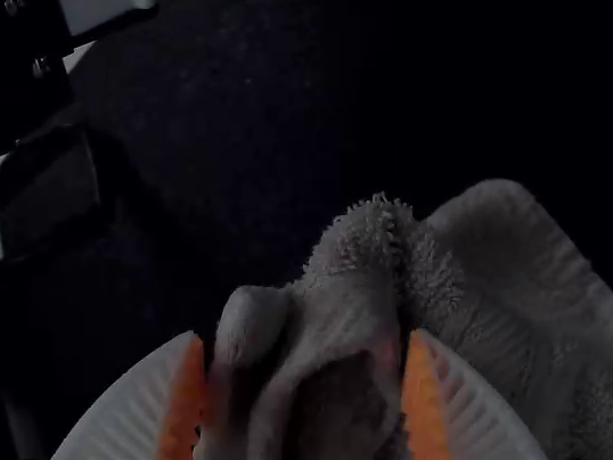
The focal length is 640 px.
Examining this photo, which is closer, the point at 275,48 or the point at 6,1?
the point at 6,1

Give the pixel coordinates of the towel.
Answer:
(349, 312)

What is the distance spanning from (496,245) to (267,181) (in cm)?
12.0

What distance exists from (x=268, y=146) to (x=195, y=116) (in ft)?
0.200

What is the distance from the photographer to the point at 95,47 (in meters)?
0.429

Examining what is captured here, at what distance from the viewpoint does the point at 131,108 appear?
1.223ft

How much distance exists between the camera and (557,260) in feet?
0.637

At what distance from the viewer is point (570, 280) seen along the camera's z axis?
0.191 metres

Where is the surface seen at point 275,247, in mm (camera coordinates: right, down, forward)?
(-14, 8, 274)

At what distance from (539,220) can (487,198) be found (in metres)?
0.020

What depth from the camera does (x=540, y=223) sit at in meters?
0.199

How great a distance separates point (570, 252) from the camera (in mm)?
193

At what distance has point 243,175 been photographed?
0.978 feet

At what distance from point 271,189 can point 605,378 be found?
6.62 inches

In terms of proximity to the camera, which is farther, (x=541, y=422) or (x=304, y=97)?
(x=304, y=97)

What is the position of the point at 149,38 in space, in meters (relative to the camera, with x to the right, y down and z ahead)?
(-0.102, -0.127, 0.386)

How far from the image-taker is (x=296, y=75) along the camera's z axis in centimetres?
29.6

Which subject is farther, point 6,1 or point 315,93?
point 315,93
